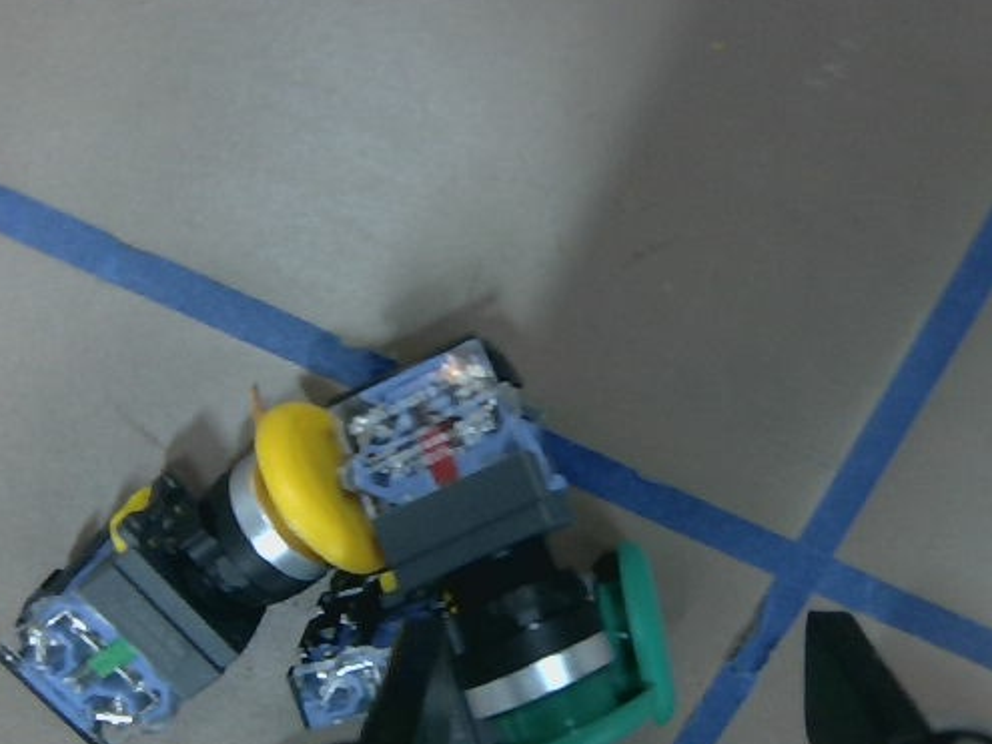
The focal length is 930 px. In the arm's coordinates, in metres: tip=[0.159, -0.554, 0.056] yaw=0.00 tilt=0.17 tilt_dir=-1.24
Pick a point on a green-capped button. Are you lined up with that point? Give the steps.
Green-capped button: at (556, 674)
Spot straight below the gripper: (604, 579)
Gap right in the picture ≈ -0.011 m
Gap up in the picture ≈ -0.008 m
Picture right, in the arm's axes = (cos(yaw), sin(yaw)) = (cos(0.00), sin(0.00)) = (1.000, 0.000)
Picture up, in the arm's axes = (-sin(yaw), cos(yaw)) = (0.000, 1.000)
Move = gap right · picture right + gap up · picture up = -0.011 · (1.000, 0.000) + (-0.008) · (0.000, 1.000) = (-0.011, -0.008) m
Goal = tip + move = (0.159, -0.554) + (-0.011, -0.008) = (0.148, -0.562) m
Length of the move = √((-0.011)² + (-0.008)²) = 0.014 m
Lined up (within 0.02 m)? 0.014 < 0.02, so yes
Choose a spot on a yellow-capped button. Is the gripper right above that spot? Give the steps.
Yellow-capped button: at (307, 486)
Spot straight below the gripper: (604, 579)
Gap right in the picture ≈ -0.057 m
Gap up in the picture ≈ 0.023 m
Picture right, in the arm's axes = (cos(yaw), sin(yaw)) = (cos(0.00), sin(0.00)) = (1.000, 0.000)
Picture up, in the arm's axes = (-sin(yaw), cos(yaw)) = (0.000, 1.000)
Move = gap right · picture right + gap up · picture up = -0.057 · (1.000, 0.000) + 0.023 · (0.000, 1.000) = (-0.057, 0.023) m
Goal = tip + move = (0.159, -0.554) + (-0.057, 0.023) = (0.102, -0.531) m
Length of the move = √((-0.057)² + 0.023²) = 0.061 m
Lined up (within 0.02 m)? 0.061 ≥ 0.02, so no
